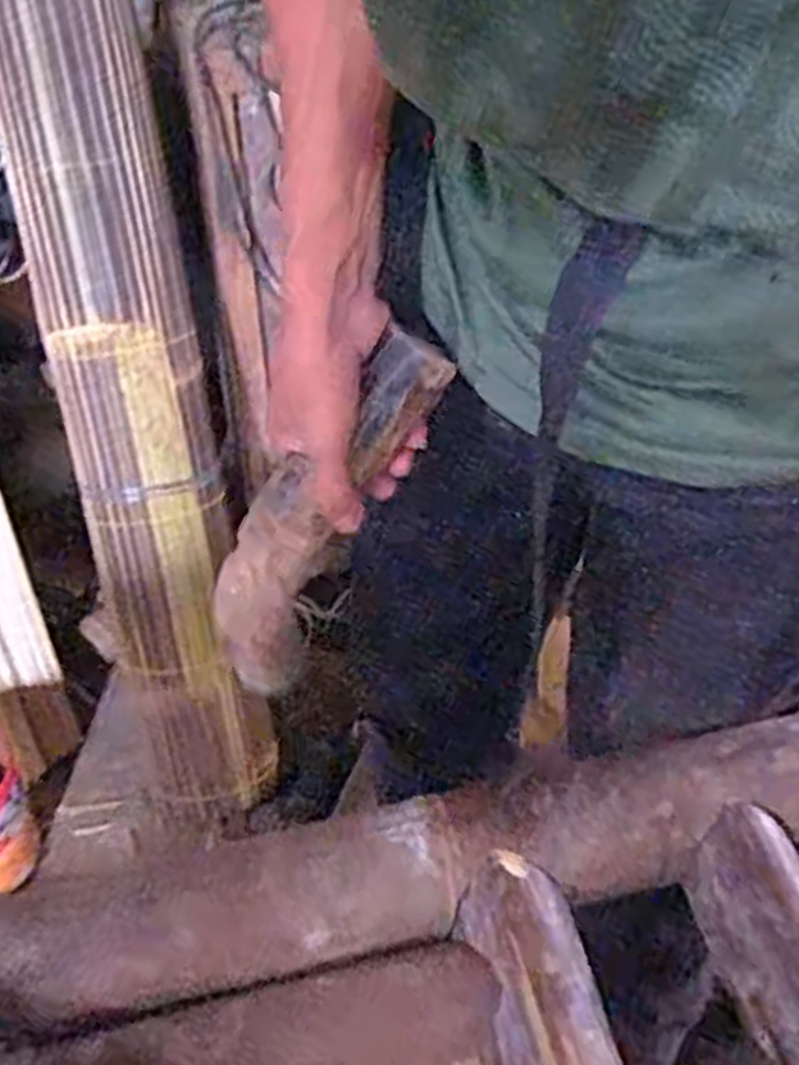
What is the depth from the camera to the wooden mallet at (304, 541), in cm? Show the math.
Edge pixels: (408, 331), (233, 673)
Real size across the line of sight ≈ 22.5 cm
Apparent size = √((408 − 233)² + (673 − 331)²) = 384 px
Focal length ≈ 970 px
Depth = focal length × real size / apparent size = 970 × 22.5 / 384 = 56.8 cm
